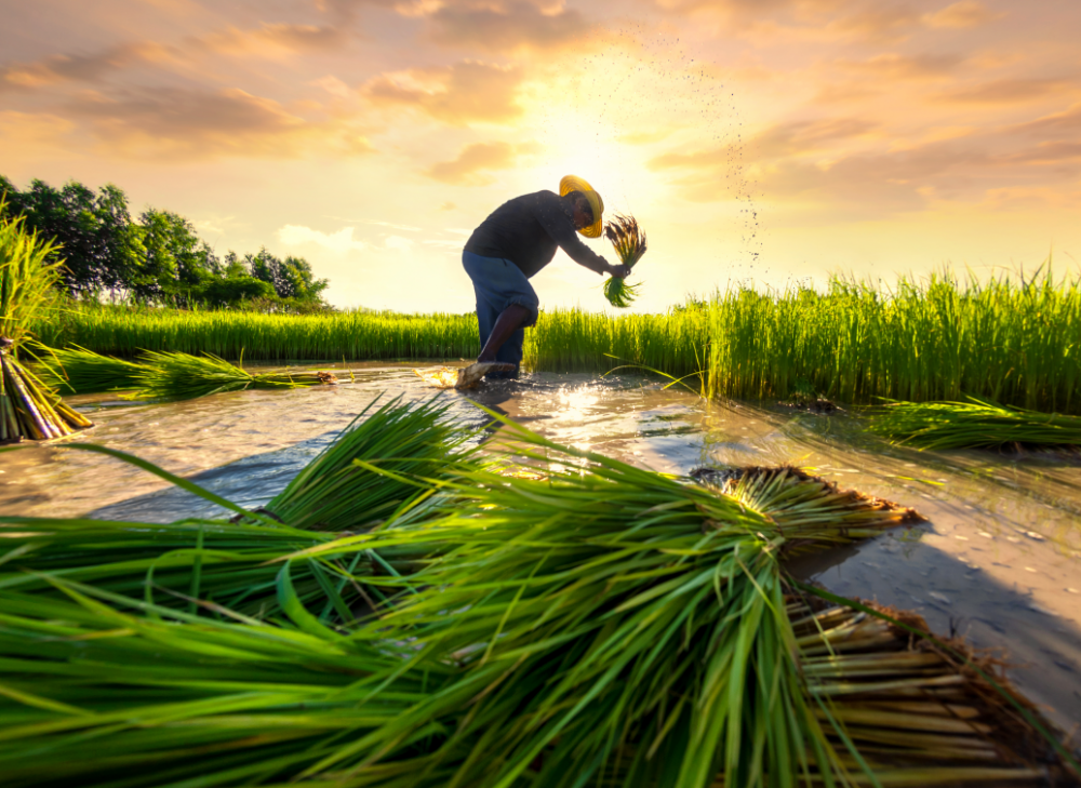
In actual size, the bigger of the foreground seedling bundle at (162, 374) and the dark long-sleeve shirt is the foreground seedling bundle.
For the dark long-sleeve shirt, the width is 0.46 meters.
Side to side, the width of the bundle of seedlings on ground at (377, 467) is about 0.20 meters.
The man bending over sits 3.28 meters from the camera.
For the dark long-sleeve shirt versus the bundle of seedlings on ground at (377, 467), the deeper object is the dark long-sleeve shirt.
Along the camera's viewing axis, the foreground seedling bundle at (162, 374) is 2.51 meters out.
